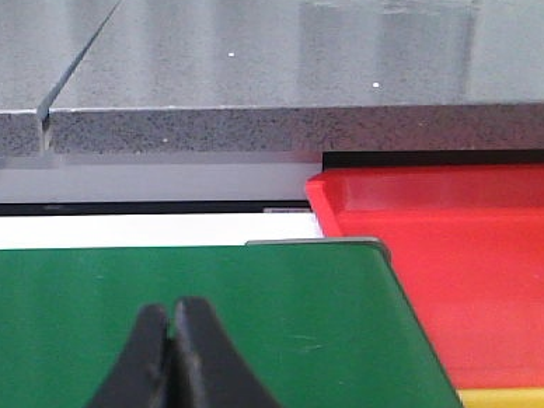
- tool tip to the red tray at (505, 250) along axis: 32.9 centimeters
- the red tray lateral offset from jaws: 23.4 centimeters right
